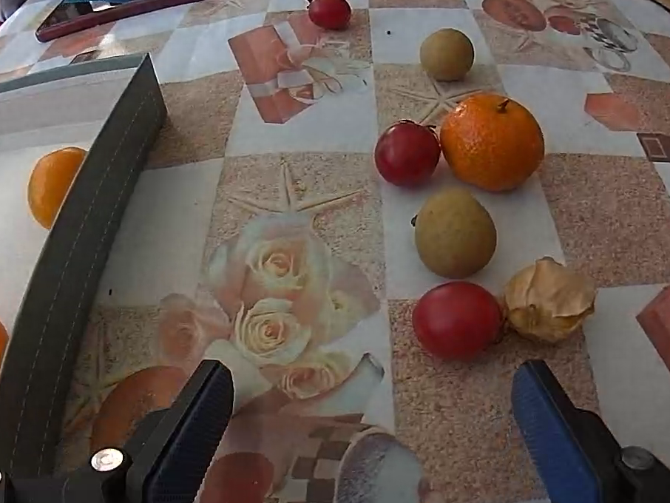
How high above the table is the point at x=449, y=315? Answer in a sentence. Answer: It's 0.018 m up.
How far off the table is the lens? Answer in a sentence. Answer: The camera is at 0.127 m.
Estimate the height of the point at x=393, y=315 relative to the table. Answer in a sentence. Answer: Its height is 0.000 m.
